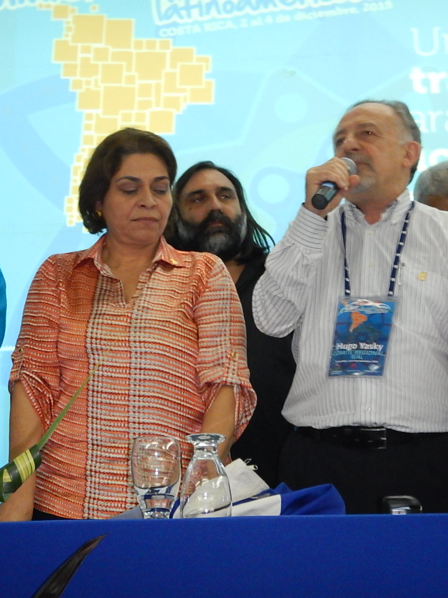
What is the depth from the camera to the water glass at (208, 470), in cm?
195.0
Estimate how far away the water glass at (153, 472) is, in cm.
196.0
